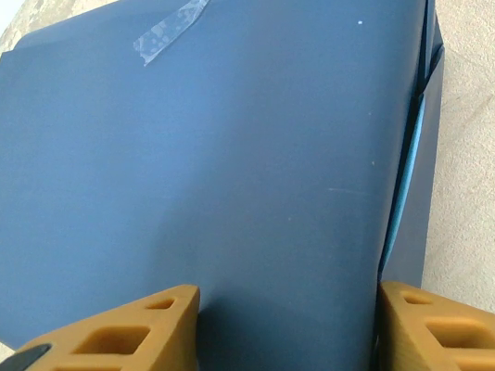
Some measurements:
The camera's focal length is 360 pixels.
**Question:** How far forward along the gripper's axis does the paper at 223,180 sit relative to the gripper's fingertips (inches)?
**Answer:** 0.7 inches.

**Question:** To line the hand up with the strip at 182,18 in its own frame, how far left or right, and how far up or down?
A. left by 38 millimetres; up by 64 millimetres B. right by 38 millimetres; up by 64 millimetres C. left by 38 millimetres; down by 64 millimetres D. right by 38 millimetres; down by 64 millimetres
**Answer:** A

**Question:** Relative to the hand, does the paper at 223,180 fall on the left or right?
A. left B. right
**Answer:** A

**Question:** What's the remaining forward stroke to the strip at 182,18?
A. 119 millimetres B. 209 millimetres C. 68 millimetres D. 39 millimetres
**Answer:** C

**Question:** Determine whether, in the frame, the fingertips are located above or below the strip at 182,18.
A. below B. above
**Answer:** A

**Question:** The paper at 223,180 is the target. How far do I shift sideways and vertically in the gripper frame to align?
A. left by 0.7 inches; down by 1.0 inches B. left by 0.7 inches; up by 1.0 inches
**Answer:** B

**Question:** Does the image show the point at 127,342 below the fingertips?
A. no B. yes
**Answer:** B

